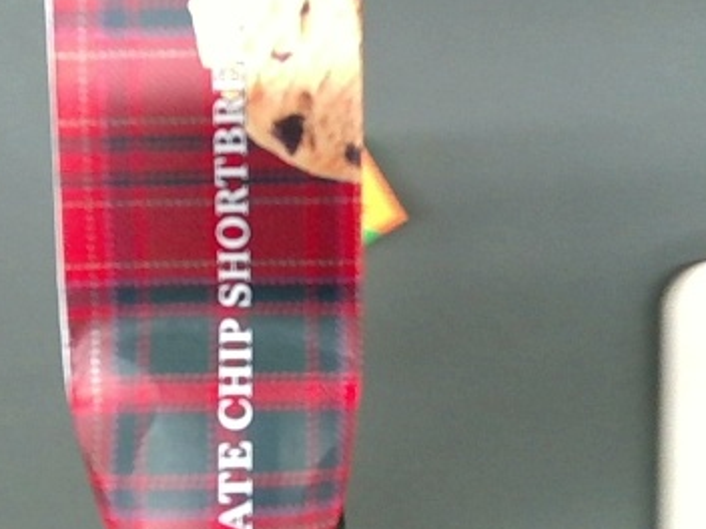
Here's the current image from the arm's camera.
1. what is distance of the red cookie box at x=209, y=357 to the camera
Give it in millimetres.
97 millimetres.
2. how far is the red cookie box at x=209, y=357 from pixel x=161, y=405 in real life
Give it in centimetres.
0.9 centimetres.
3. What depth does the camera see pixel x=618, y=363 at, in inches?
22.1 inches.
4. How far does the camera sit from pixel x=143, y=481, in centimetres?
9.7 centimetres.
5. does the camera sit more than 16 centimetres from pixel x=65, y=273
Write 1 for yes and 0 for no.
0
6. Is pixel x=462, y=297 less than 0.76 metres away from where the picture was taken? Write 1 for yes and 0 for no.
1
